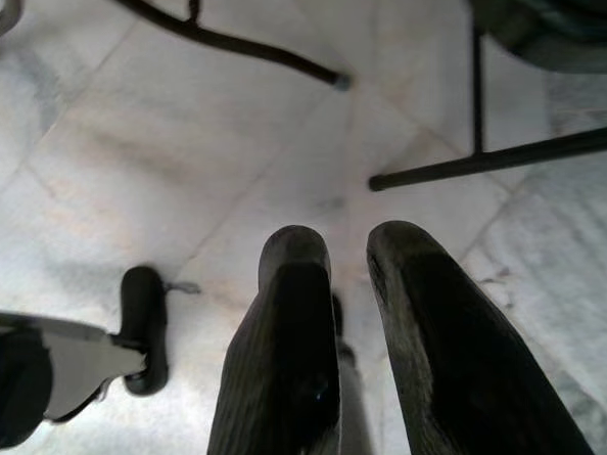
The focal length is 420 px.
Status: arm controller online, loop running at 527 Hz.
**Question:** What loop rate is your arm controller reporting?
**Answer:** My arm controller is reporting a loop rate of 527 Hz.

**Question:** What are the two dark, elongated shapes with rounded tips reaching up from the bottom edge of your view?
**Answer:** They are most likely the fingers of my own gripper.

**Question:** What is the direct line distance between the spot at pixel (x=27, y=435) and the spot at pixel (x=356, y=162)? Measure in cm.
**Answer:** 50

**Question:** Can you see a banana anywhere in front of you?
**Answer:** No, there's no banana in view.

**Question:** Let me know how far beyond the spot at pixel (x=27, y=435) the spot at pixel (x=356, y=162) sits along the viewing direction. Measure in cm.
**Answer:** 31

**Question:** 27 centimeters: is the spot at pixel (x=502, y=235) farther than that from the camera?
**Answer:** yes

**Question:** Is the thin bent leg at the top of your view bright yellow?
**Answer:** No, it's dark, not yellow.

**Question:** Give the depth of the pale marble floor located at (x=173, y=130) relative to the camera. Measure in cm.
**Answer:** 64

